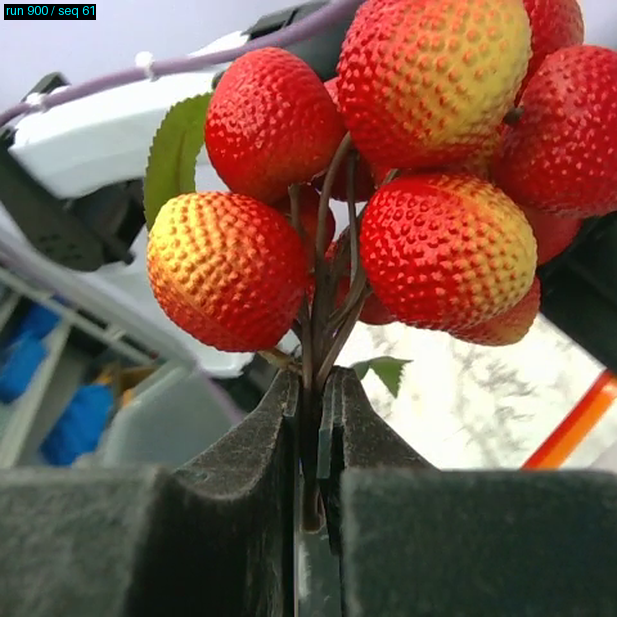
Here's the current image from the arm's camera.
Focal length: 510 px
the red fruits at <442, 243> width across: 3.7 centimeters
